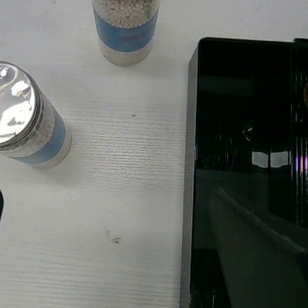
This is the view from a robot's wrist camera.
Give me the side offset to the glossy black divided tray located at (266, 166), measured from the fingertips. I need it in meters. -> Something like 0.157 meters to the right.
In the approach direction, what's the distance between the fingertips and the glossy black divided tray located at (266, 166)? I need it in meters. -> About 0.138 meters.
